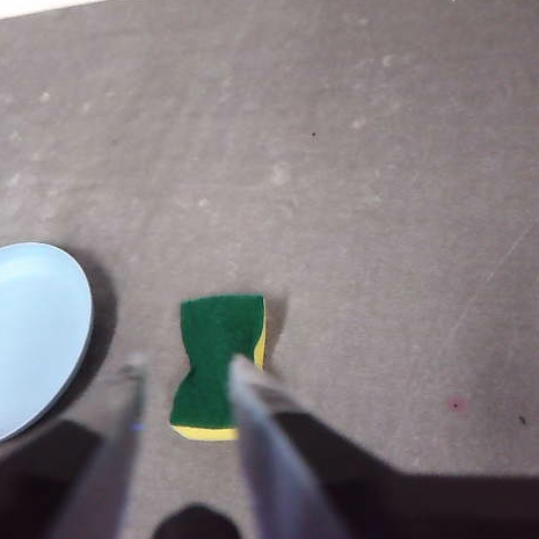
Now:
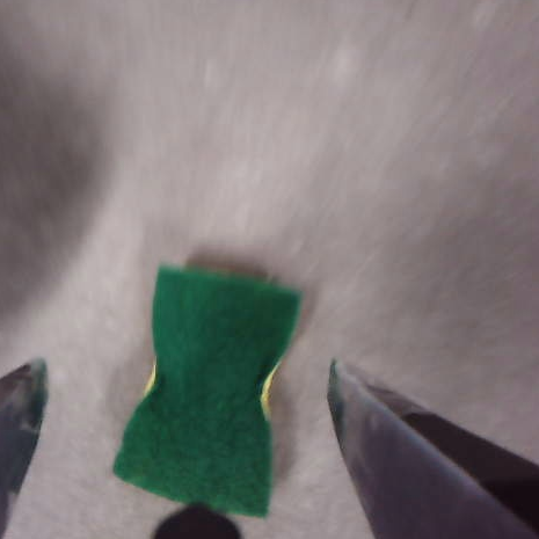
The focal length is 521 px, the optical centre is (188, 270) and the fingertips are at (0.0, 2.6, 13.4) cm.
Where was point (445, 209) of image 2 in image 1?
[355, 236]
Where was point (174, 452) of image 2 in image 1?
[203, 402]
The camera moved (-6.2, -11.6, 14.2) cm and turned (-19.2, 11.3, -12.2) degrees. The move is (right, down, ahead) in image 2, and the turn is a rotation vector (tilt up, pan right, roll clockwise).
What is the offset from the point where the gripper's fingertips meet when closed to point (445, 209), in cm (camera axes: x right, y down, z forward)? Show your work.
Match in image 1: (355, 236)
Lens distortion: small
Without the rotation = (355, 236) rotated by (19.2, -11.3, 12.2) degrees = (277, 84)
Disparity in x = 277 - 445 = -168 px
Pixels from centre = 277 - 188 = 89 px
Depth = (focal length * move right - pixels from centre * move ahead) / disparity = (521 * (-6.2) - 89 * 14.2) / (-168) = (-3230.2 - 1263.8) / (-168) = -4494 / (-168) = 26.8 cm
Right of the camera: about 13.0 cm
Down from the camera: about -3.1 cm
Offset = (right, down, depth) - fingertips = (13.0, -3.1, 26.8) - (0.0, 2.6, 13.4) = (13.0, -5.7, 13.4) cm
Between the fingers? no
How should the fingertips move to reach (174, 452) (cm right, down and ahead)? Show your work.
Match in image 1: (203, 402)
Lens distortion: small
Without the rotation = (203, 402) rotated by (19.2, -11.3, 12.2) degrees = (91, 215)
Disparity in y = 215 - 452 = -237 px
Pixels from centre = 215 - 270 = -55 px
Depth = (focal length * move down - pixels from centre * move ahead) / disparity = (521 * (-11.6) - (-55) * 14.2) / (-237) = (-6043.6 - (-781)) / (-237) = -5262.6 / (-237) = 22.2 cm
Right of the camera = (x - centre x) * depth / focal length = (174 - 188) * 22.2 / 521 = -0.6 cm
Down from the camera = (y - centre y) * depth / focal length = (452 - 270) * 22.2 / 521 = 7.8 cm
Offset = (right, down, depth) - fingertips = (-0.6, 7.8, 22.2) - (0.0, 2.6, 13.4) = (-0.6, 5.2, 8.8) cm
Between the fingers? no
